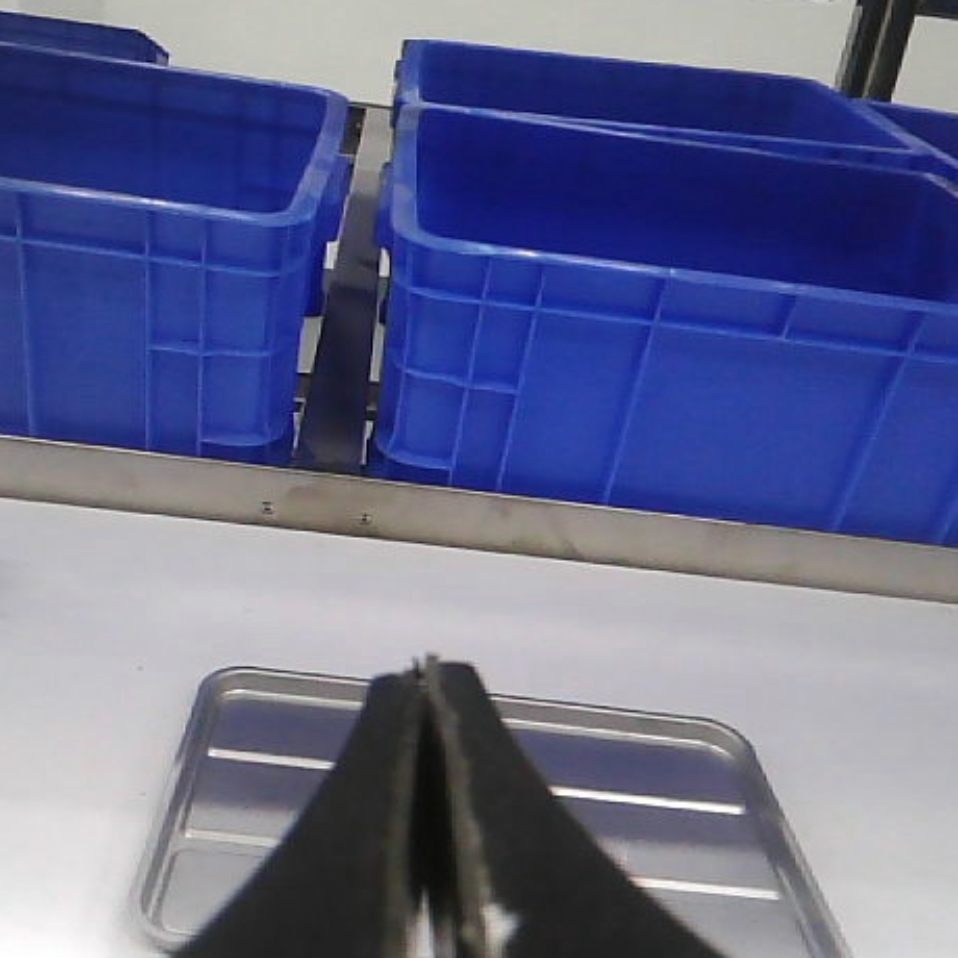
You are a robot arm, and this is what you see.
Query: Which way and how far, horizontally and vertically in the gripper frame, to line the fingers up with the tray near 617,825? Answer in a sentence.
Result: The in-plane displacement from the gripper axis to the tray near 617,825 amounts to 3 inches right and 8 inches down.
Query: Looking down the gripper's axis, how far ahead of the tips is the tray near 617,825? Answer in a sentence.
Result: The forward offset of the tray near 617,825 from the gripper's fingertips along the approach axis is 9 inches.
